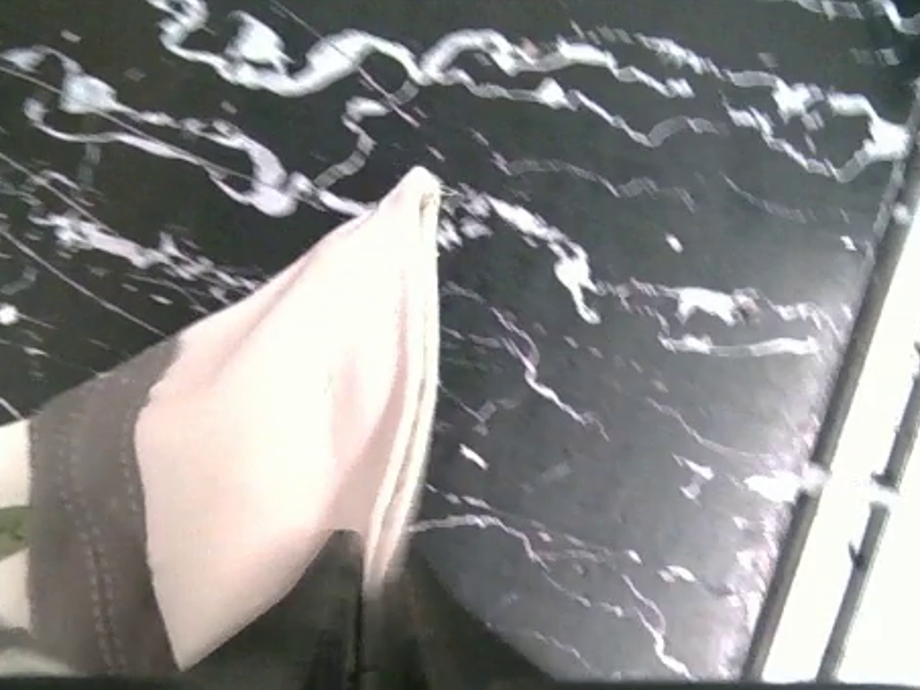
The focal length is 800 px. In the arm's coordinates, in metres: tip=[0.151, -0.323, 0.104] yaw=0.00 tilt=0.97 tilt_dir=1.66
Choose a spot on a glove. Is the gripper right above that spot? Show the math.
Glove: pixel (123, 526)
Spot straight below the gripper: (373, 550)
Error right in the image ~ -0.091 m
Error up in the image ~ 0.005 m
Image right, in the arm's axes = (cos(yaw), sin(yaw)) = (cos(0.00), sin(0.00)) = (1.000, 0.000)
Image up, in the arm's axes = (-sin(yaw), cos(yaw)) = (0.000, 1.000)
Move = error right * image right + error up * image up = -0.091 * (1.000, 0.000) + 0.005 * (0.000, 1.000) = (-0.091, 0.005) m
Target = tip + move = (0.151, -0.323) + (-0.091, 0.005) = (0.060, -0.318) m
Distance to move = sqrt((-0.091)**2 + 0.005**2) = 0.091 m
Lined up (within 0.02 m)? 0.091 >= 0.02, so no
